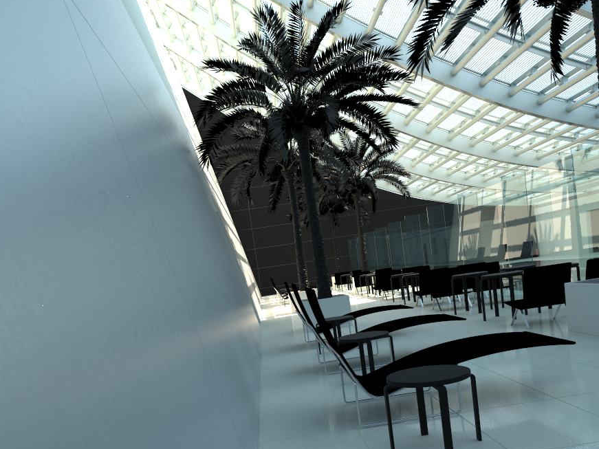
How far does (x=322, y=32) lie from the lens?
1229 cm

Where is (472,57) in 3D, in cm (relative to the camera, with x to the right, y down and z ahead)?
(485, -457, 1826)

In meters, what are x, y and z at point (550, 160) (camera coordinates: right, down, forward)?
(10.41, -2.55, 26.12)

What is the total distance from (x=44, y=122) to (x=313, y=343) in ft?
28.5

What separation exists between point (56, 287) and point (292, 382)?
5.69 m

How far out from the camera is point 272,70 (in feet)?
41.4

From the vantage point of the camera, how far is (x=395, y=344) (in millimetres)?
8987

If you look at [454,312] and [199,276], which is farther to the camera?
[454,312]

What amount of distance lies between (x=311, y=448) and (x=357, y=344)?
306 cm

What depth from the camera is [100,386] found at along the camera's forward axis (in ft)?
5.07

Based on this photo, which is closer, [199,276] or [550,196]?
[199,276]

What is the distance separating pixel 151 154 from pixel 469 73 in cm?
1642

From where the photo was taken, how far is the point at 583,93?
19.4m

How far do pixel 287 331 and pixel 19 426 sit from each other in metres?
12.4

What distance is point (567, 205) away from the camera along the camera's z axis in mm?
11334

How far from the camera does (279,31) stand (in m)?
12.4

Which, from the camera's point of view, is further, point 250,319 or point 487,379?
point 250,319

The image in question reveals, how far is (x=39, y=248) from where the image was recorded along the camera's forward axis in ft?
5.09

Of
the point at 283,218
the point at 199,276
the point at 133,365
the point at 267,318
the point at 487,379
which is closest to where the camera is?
the point at 133,365

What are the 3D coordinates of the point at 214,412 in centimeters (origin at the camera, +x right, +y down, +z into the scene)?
(-46, 101, 315)

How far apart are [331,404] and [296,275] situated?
3223cm

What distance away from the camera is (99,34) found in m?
4.96

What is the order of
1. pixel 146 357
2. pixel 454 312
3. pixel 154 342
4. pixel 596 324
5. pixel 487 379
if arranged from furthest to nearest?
1. pixel 454 312
2. pixel 596 324
3. pixel 487 379
4. pixel 154 342
5. pixel 146 357
